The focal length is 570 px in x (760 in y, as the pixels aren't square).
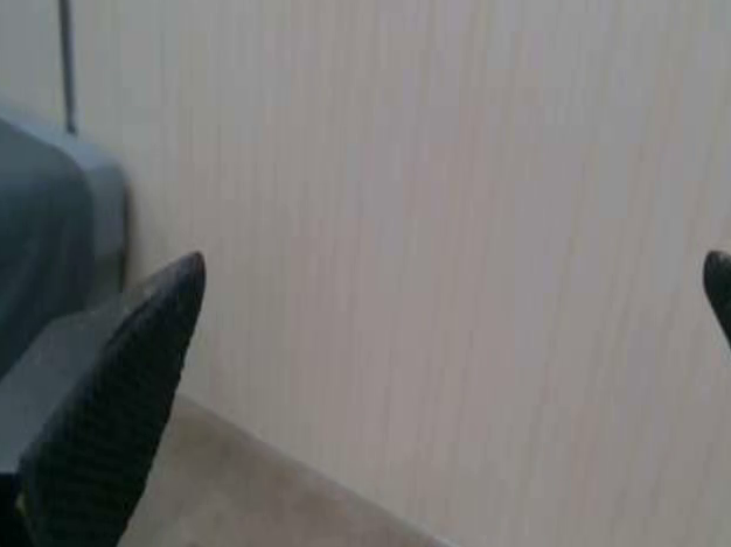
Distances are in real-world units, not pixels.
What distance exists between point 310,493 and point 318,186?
360mm

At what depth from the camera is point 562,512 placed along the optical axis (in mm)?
702

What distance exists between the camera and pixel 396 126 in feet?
2.187

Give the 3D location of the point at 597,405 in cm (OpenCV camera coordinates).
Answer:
(26.9, 11.4, 63.9)

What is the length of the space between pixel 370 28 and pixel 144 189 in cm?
45.3

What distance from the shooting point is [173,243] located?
0.916m

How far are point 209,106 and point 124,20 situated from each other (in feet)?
0.544

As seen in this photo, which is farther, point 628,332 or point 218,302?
point 218,302

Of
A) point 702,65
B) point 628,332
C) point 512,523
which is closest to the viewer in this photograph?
point 702,65

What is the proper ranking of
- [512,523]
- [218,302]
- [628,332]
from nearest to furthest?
[628,332], [512,523], [218,302]

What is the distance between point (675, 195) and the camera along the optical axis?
536 millimetres

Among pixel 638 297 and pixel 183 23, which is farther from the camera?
pixel 183 23

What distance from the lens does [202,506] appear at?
2.702ft

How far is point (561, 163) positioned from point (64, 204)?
69.4cm

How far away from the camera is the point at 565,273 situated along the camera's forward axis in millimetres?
615

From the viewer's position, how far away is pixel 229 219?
84.1 cm

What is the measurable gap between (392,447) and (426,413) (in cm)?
7.8

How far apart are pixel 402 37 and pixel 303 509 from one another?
20.51 inches

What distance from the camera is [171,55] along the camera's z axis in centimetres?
80.6

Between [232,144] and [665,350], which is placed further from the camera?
[232,144]

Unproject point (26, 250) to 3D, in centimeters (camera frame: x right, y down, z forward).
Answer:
(-46.1, -2.4, 80.6)

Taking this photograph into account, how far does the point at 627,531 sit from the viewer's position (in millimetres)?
665

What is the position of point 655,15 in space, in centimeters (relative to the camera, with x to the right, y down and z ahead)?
(26.9, -17.9, 50.3)
